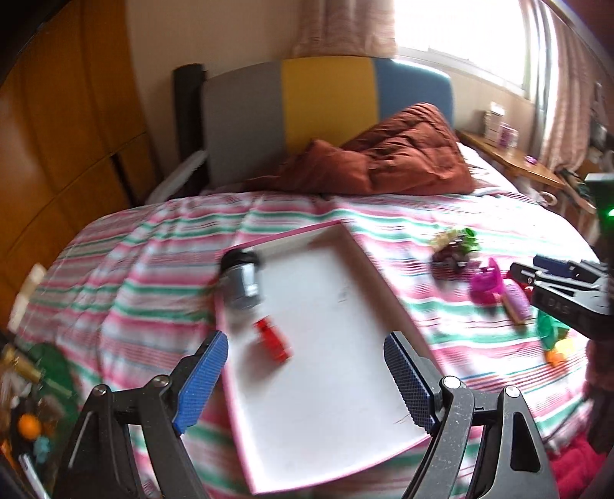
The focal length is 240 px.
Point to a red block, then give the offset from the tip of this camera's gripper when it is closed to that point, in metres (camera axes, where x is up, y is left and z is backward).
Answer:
(272,339), offset (-0.036, 0.032, -0.092)

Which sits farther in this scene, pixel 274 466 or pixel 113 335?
pixel 113 335

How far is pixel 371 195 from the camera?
1.454 ft

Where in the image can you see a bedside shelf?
[510,157]

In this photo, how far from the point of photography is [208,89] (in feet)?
2.472

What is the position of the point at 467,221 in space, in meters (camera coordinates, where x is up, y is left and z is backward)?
(0.093, -0.325, -0.384)

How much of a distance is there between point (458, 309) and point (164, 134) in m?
1.570

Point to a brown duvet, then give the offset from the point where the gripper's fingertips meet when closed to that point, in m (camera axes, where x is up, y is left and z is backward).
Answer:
(403, 153), offset (0.293, -0.222, -0.322)

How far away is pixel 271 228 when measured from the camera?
1.287 ft

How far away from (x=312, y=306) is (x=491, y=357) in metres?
0.235

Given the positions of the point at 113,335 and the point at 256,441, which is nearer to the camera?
the point at 256,441

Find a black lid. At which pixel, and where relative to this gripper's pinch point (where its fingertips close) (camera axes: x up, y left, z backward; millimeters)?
[240,257], offset (47, 77, -141)

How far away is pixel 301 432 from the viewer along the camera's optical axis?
17.6 centimetres

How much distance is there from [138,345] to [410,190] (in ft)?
1.822

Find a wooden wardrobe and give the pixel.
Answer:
(57,134)

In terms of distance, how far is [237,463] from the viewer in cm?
15.5

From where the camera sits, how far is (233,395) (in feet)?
0.611

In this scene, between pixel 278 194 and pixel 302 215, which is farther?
pixel 278 194

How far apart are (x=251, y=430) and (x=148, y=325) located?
210 mm

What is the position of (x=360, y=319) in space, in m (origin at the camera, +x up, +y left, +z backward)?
(-0.058, -0.063, -0.256)

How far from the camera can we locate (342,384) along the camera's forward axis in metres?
0.206

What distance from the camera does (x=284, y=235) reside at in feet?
1.095
